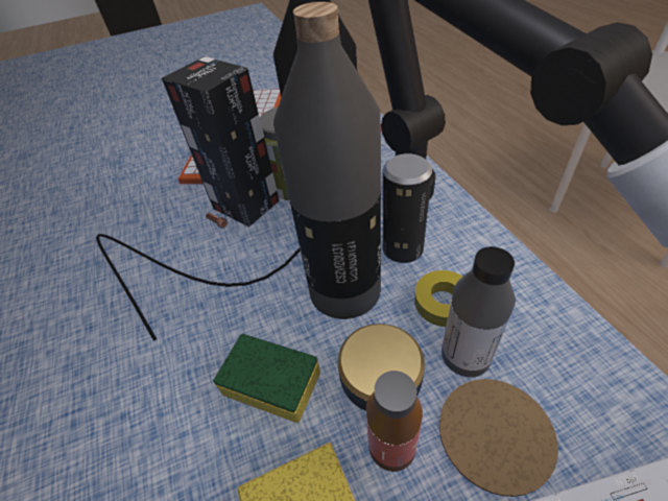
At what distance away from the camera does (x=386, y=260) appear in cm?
53.2

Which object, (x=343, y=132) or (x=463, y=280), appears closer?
(x=343, y=132)

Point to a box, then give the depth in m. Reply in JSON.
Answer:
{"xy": [224, 137], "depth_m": 0.494}

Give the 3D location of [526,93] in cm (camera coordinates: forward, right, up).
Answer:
(215.6, 100.9, 82.3)

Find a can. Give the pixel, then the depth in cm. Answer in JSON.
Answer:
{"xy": [376, 359], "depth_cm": 40.0}

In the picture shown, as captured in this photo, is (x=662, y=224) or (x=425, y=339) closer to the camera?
(x=662, y=224)

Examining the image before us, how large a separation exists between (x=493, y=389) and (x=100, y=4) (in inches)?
100.37

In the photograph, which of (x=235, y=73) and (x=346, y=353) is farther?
(x=235, y=73)

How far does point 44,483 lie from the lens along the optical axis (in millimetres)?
381

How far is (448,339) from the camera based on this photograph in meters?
0.40

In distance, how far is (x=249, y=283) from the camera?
52.1 centimetres

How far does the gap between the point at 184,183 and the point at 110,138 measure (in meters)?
0.26

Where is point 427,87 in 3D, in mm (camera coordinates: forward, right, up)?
(2294, 521, 911)

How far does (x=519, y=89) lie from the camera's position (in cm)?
219.2

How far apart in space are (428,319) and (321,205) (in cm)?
19.9

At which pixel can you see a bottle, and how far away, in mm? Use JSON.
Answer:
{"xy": [394, 421], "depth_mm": 295}

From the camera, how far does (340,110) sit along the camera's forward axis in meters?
0.30

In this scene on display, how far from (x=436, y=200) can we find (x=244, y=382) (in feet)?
1.22

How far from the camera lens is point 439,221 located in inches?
22.51

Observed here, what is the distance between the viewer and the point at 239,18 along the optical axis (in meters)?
1.23
